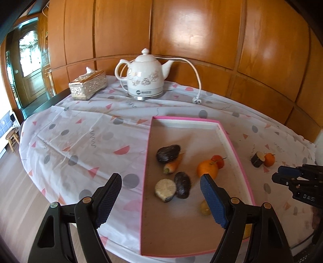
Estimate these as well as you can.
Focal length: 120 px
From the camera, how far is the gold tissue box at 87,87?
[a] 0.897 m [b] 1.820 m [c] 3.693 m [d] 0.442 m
[d]
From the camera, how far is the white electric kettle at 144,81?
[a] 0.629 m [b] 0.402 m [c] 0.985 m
[b]
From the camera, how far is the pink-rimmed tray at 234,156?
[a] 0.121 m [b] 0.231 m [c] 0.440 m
[b]
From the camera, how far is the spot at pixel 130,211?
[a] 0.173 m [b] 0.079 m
[a]
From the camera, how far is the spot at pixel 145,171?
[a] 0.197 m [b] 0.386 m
[a]
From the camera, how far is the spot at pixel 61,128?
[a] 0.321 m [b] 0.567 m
[a]
